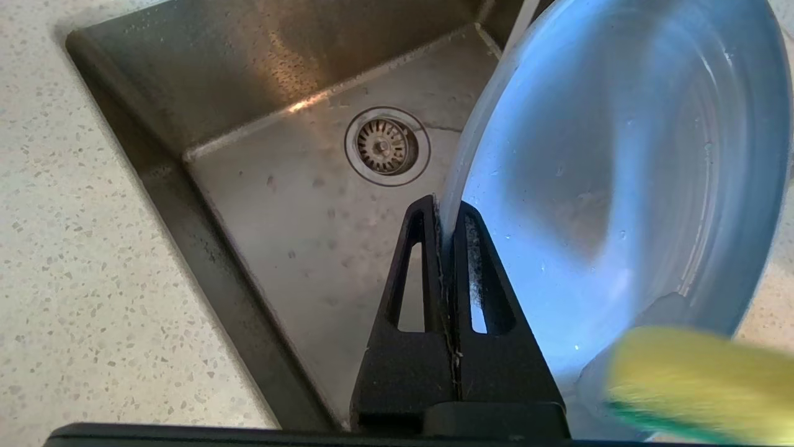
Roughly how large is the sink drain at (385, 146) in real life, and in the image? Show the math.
True size ≈ 11.3 cm
Endpoints: (345, 146), (429, 146)
Size in the image = 429 - 345 = 84 px
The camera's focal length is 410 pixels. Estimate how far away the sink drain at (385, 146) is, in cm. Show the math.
Depth = focal length · true size / size in the image = 410 · 11.3 / 84 = 55.2 cm
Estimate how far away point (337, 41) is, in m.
0.463
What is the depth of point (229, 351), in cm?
24.0
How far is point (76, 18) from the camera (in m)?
0.280
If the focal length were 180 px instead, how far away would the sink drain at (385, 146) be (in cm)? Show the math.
Depth = focal length · true size / size in the image = 180 · 11.3 / 84 = 24.2 cm
